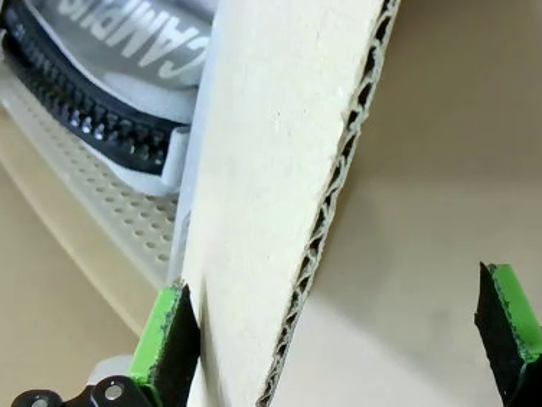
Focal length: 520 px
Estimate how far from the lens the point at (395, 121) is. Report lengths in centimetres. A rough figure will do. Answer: 25 centimetres
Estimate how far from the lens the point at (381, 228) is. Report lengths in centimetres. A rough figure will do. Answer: 27 centimetres
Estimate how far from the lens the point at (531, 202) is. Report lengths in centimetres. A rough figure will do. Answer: 21 centimetres
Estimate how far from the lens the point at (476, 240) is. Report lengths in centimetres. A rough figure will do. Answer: 23 centimetres
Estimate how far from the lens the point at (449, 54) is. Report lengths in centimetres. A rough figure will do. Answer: 22 centimetres
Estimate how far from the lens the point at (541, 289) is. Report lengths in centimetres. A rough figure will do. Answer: 21 centimetres
